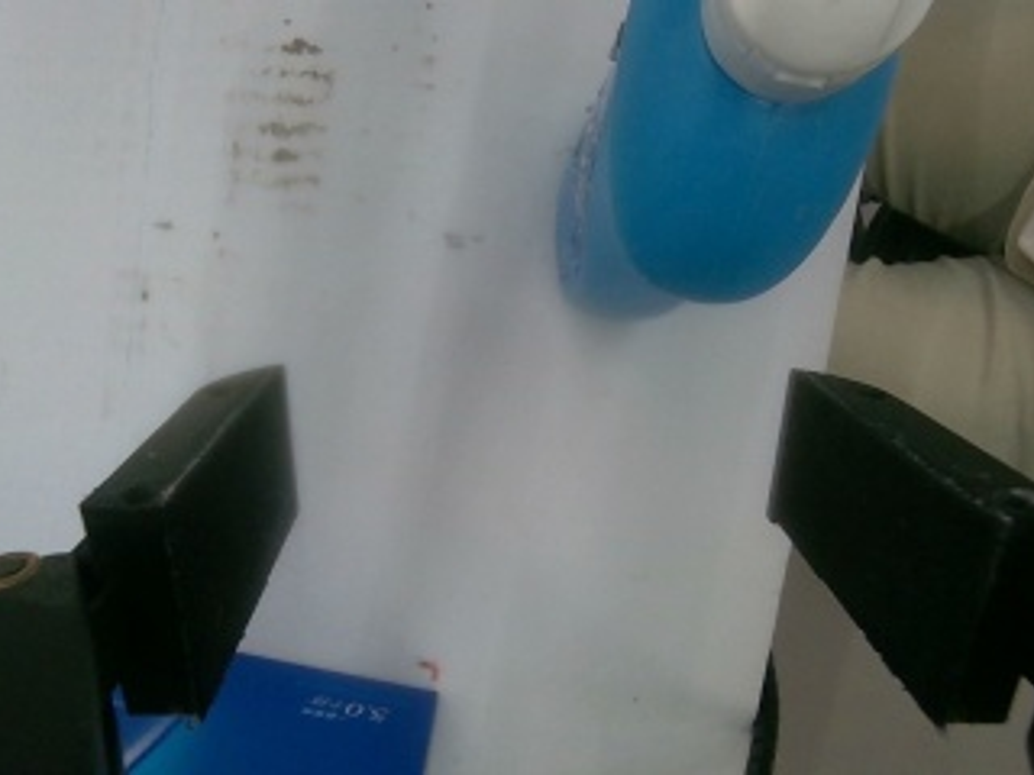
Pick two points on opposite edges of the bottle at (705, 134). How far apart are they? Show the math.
Real size ~ 5.1 cm
Edges: (603, 95), (847, 189)
Apparent size = sqrt((847 - 603)**2 + (189 - 95)**2) = 261 px
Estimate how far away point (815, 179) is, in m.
0.129
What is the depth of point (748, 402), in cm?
29.6
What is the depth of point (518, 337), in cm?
29.9
